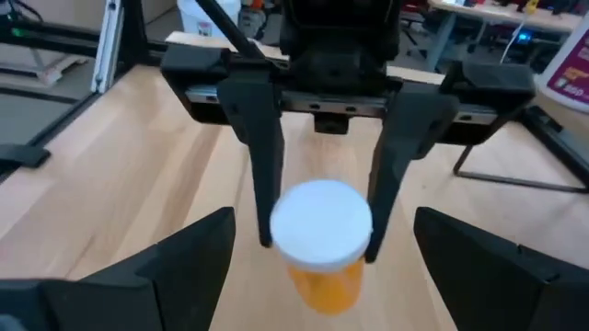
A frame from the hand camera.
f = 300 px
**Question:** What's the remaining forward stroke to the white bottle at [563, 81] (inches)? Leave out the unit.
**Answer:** 6.8

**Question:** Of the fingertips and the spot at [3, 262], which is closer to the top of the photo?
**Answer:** the fingertips

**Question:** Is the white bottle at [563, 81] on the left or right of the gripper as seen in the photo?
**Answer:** right

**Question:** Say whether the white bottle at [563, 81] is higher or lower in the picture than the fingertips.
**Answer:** higher

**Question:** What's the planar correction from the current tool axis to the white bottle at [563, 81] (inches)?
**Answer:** 8.8 right; 1.4 up

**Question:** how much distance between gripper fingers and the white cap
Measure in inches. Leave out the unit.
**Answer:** 1.0

